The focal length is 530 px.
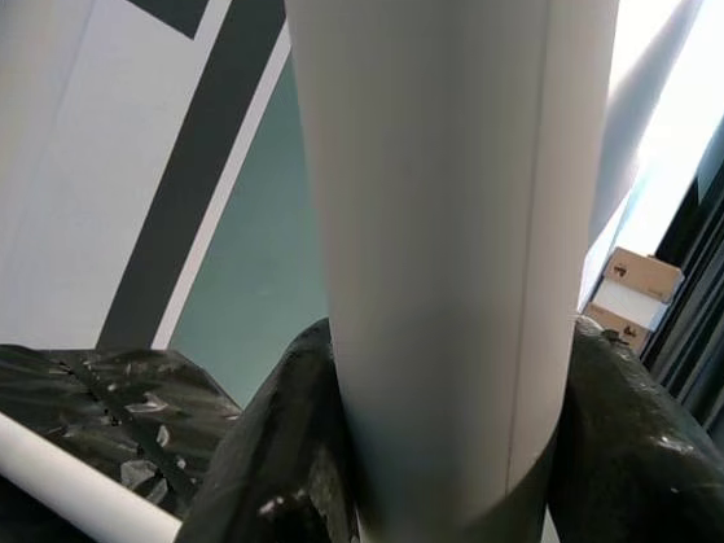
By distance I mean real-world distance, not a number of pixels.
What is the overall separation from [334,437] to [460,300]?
0.076ft

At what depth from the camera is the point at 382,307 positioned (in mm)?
57

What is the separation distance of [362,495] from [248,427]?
21 mm

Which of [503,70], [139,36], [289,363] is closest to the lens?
[503,70]

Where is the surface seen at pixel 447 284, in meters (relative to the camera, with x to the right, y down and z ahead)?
(0.009, 0.001, 0.054)

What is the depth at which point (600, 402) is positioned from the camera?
62 mm

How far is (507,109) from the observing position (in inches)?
2.00

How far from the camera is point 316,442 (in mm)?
60

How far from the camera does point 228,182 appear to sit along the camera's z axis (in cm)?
60.6

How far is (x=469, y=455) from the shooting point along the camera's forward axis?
6.1cm

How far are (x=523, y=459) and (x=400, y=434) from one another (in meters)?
0.02

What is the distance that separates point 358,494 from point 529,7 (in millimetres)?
63

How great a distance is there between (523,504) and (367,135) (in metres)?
0.05

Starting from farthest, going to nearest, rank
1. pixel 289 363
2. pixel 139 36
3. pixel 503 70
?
1. pixel 139 36
2. pixel 289 363
3. pixel 503 70

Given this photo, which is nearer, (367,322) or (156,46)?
(367,322)

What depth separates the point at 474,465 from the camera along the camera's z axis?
0.203 ft

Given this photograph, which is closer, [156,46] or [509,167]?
[509,167]

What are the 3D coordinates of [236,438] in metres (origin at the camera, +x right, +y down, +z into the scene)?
(-0.015, 0.019, 0.061)

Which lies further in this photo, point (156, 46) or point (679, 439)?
point (156, 46)

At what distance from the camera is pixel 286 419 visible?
0.202ft

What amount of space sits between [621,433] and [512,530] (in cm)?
2.2

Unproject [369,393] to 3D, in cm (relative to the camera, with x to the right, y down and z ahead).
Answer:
(0.1, 1.4, 6.2)

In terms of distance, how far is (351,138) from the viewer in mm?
55
